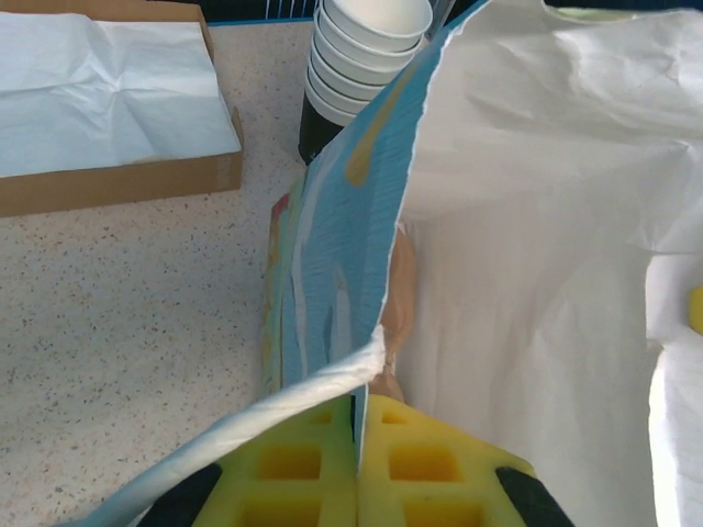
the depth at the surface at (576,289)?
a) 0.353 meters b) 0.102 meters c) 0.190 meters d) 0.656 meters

c) 0.190 meters

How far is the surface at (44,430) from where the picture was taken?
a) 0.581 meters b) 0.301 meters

b) 0.301 meters

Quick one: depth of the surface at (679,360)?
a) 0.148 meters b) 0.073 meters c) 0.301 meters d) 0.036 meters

a) 0.148 meters

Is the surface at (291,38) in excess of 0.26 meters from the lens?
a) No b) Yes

b) Yes

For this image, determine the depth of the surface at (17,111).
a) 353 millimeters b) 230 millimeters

a) 353 millimeters

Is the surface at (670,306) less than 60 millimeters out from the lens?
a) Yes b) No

b) No

